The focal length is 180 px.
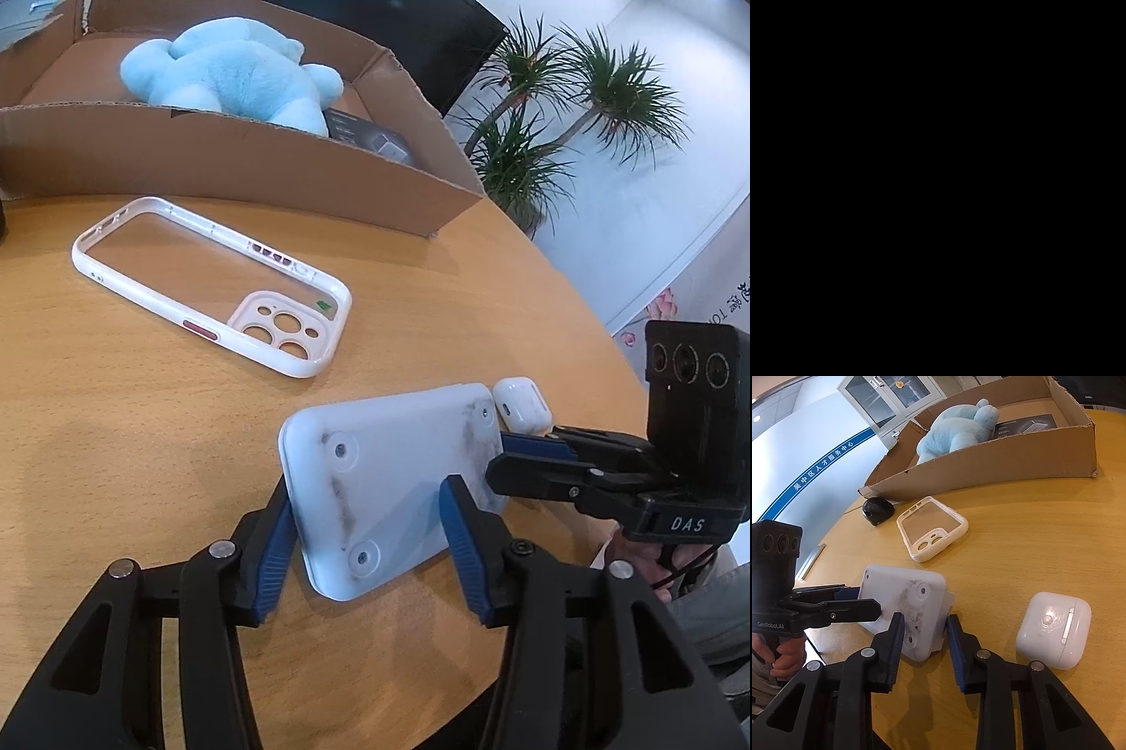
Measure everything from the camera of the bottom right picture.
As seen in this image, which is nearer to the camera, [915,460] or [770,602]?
[770,602]

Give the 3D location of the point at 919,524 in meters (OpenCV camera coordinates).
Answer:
(-0.030, -0.058, 0.270)

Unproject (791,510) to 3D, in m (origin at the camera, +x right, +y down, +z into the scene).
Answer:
(-1.080, -0.411, 0.990)

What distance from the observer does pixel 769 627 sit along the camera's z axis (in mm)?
83

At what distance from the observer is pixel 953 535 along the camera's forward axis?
0.634ft

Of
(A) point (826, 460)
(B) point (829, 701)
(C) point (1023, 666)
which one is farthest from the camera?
(A) point (826, 460)

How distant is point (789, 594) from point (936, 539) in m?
0.189

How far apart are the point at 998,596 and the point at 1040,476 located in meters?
0.175

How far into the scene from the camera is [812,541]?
47.49 inches

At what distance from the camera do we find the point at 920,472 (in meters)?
0.257

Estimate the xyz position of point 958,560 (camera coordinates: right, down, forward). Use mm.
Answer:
(19, -3, 180)

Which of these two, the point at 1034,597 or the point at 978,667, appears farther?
the point at 1034,597

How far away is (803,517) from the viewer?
3.569 feet

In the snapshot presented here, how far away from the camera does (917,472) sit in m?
0.255

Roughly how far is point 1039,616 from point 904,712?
11.5 cm

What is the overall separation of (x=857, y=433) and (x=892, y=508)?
4.962 feet

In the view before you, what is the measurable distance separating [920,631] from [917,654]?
18 millimetres

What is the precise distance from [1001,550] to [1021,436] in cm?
12.8

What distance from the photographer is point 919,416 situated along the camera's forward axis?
1.443 feet

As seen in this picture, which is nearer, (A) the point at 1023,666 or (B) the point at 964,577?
(A) the point at 1023,666

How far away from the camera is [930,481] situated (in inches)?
10.75

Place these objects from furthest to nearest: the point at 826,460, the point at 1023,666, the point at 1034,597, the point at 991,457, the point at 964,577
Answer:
the point at 826,460, the point at 991,457, the point at 964,577, the point at 1034,597, the point at 1023,666

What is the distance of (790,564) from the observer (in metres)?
0.160
